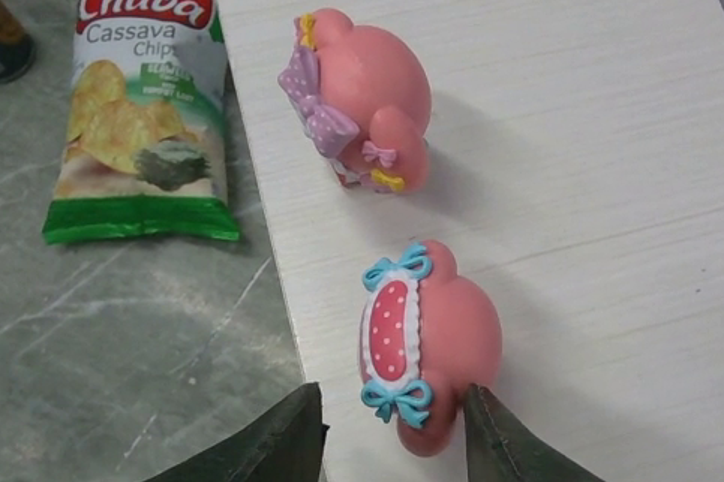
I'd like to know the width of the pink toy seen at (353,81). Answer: Around 1.6 in.
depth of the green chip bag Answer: Around 20.2 in.
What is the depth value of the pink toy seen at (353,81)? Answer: Around 6.3 in.
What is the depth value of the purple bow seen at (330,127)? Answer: Around 6.3 in.
